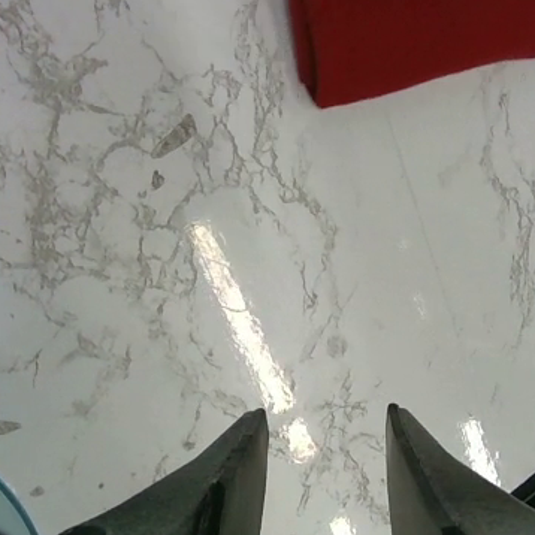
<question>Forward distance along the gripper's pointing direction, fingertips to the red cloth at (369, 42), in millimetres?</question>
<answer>222 mm</answer>
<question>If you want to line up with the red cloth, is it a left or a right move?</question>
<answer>right</answer>
